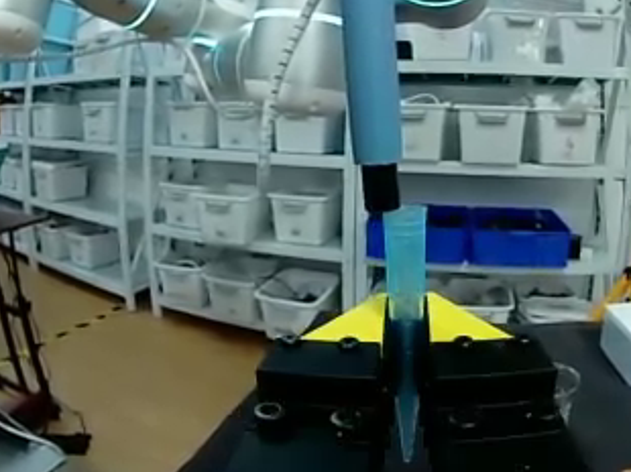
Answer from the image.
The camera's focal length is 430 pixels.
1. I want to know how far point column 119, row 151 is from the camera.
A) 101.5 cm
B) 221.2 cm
B) 221.2 cm
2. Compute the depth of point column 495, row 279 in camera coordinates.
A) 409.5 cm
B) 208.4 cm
B) 208.4 cm
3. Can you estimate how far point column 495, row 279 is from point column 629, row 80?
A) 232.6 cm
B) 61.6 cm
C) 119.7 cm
C) 119.7 cm
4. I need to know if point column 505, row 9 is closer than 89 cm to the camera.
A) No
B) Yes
A) No
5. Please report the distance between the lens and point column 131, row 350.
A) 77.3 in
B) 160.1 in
A) 77.3 in
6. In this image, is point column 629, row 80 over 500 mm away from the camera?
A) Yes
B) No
A) Yes
